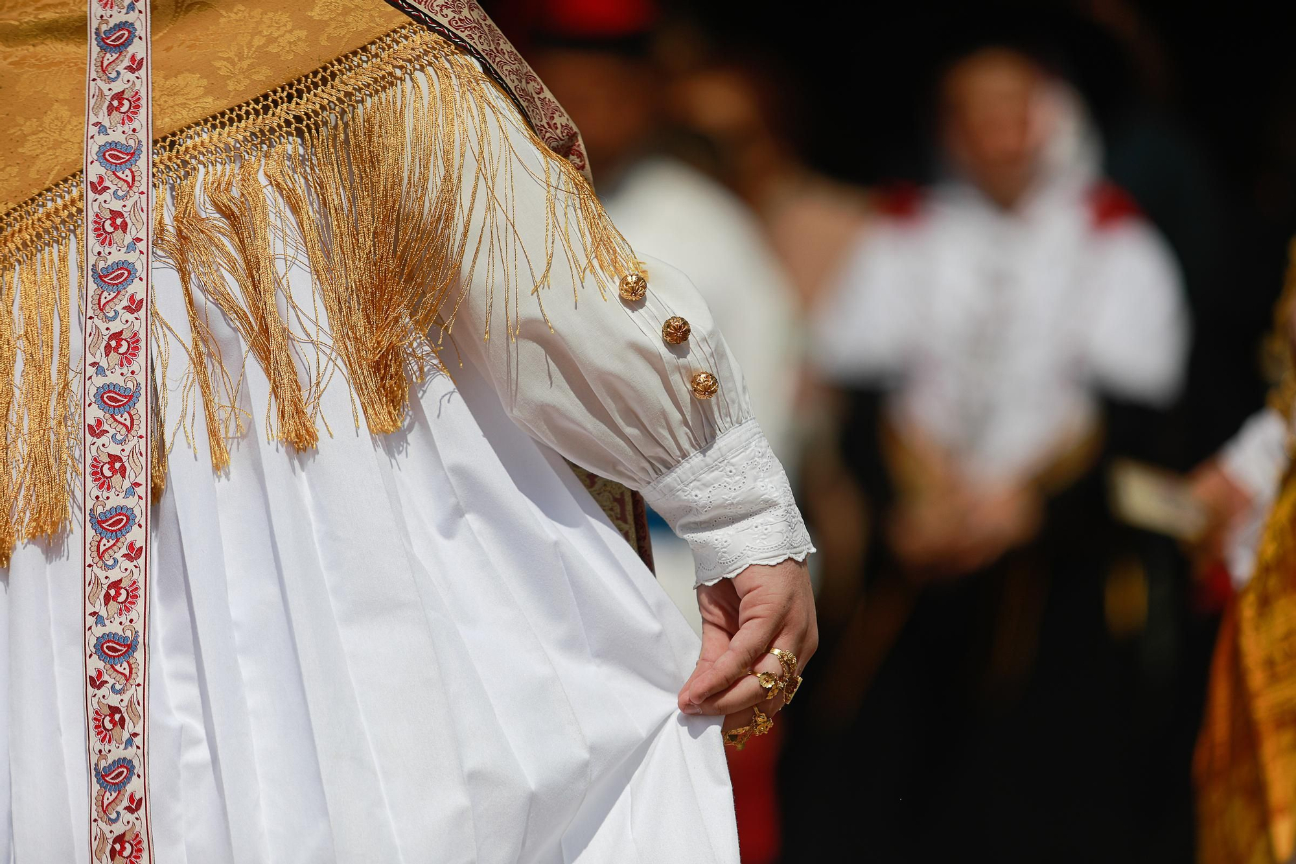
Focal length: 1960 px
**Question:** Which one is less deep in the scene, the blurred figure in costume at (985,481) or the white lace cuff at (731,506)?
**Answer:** The white lace cuff.

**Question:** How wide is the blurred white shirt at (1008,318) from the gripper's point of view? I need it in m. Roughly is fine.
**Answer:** 0.5 metres.

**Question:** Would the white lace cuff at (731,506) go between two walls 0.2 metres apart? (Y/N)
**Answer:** Y.

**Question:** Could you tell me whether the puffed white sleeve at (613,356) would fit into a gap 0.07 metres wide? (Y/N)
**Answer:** N.

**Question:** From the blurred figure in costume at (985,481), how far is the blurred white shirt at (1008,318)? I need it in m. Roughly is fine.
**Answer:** 0.2 metres.

